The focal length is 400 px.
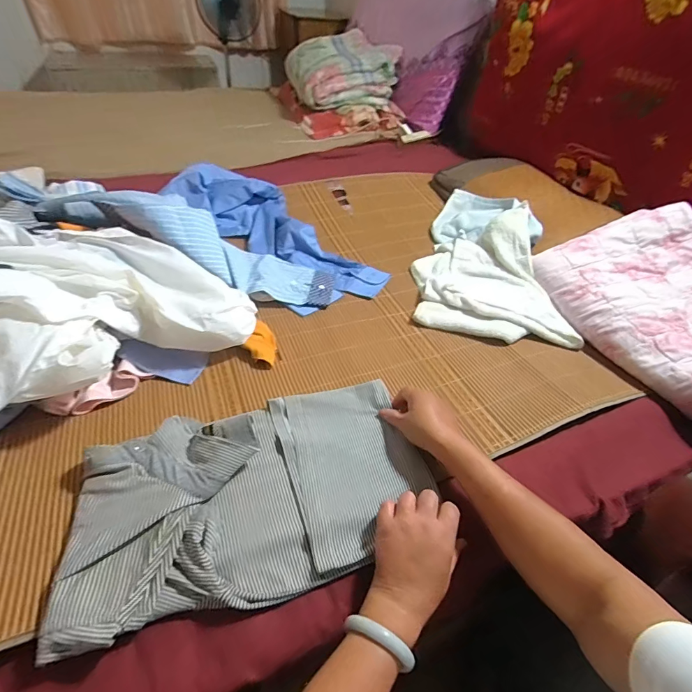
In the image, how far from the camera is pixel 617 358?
68.7 cm

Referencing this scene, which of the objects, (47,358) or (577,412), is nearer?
(47,358)

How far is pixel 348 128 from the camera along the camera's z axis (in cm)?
166.5

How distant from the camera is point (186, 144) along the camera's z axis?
163.2cm

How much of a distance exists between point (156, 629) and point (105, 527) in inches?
5.00

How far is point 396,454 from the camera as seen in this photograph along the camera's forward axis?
0.560 m

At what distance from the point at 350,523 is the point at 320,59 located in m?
1.885

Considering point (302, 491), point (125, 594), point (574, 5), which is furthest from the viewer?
point (574, 5)

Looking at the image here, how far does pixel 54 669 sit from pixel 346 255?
87.0cm

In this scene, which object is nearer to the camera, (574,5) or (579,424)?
(579,424)

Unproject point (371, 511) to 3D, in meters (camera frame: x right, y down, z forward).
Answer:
(0.033, 0.202, 0.484)

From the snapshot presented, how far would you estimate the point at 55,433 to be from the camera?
577 mm

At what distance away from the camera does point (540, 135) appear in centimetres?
121.9

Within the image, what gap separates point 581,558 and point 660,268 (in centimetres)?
67.6

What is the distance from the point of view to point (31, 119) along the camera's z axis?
1483 millimetres

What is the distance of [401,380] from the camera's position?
2.269ft

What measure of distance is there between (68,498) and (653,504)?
0.696 m

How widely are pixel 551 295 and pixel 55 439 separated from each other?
87.5 cm

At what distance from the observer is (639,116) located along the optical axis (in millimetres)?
986

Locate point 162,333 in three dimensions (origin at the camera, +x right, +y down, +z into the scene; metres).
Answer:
(-0.287, -0.018, 0.662)

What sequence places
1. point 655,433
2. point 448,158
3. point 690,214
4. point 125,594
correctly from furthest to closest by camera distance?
point 448,158 > point 690,214 > point 655,433 > point 125,594

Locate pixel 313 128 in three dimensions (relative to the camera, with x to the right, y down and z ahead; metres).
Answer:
(-0.120, -0.861, 1.648)

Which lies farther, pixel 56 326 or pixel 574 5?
pixel 574 5
